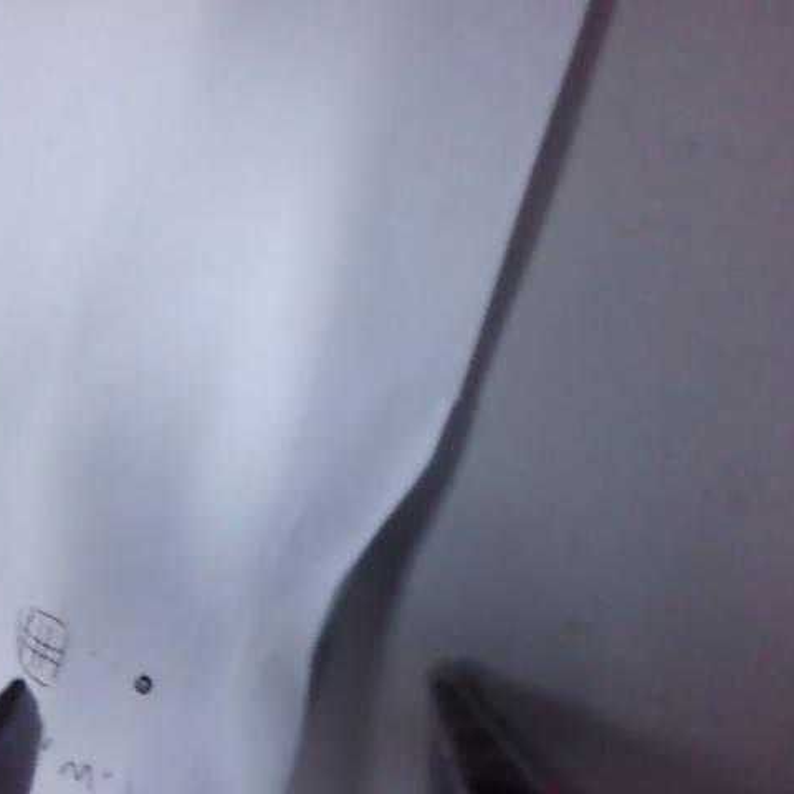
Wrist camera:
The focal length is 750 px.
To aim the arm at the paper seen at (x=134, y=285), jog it 2 cm left and 4 cm up.
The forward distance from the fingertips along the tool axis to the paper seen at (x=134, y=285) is 5 cm.
